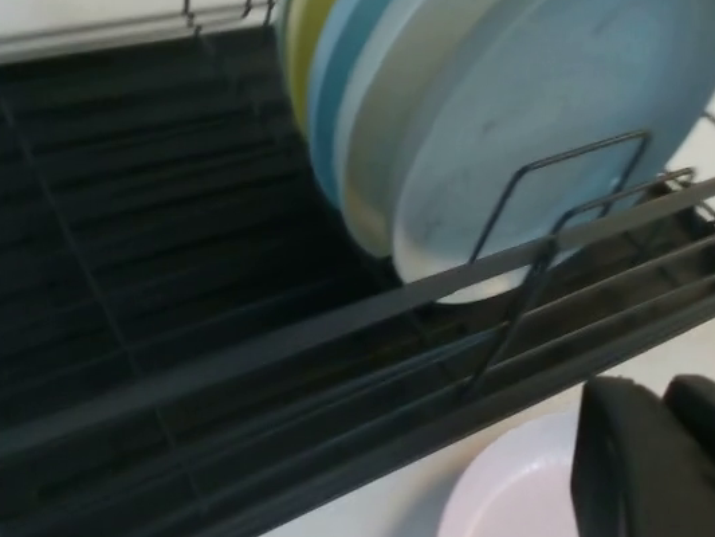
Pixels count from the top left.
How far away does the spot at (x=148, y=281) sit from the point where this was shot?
The depth is 14.8in.
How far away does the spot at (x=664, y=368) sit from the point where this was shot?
The depth is 16.0in.
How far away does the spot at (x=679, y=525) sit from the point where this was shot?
The depth is 2.9in.
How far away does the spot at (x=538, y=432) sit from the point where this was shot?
The depth is 14.2in.
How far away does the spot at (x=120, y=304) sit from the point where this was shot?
The depth is 14.3in.
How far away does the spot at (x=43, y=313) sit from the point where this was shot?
The depth is 14.0in.
